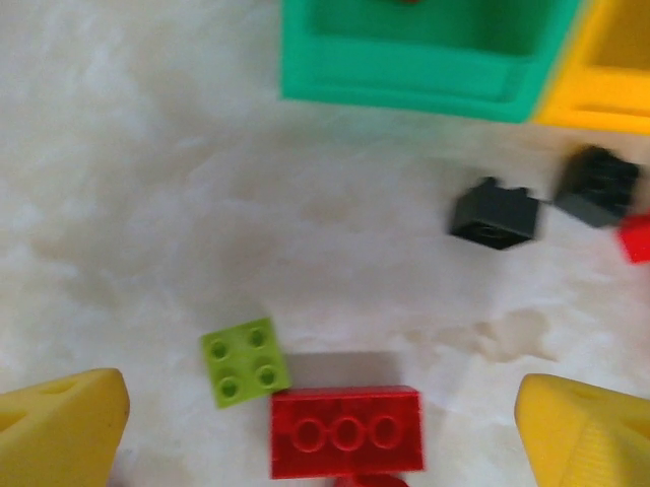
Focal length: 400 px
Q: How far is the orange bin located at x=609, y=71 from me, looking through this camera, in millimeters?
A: 176 mm
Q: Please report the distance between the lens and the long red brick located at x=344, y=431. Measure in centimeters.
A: 16.6 cm
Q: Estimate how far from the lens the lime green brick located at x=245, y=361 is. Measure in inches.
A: 6.6 in
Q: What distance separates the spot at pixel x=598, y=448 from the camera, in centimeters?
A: 6.8 cm
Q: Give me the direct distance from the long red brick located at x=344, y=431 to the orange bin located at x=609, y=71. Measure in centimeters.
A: 19.6 cm
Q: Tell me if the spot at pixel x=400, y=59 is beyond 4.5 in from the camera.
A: yes
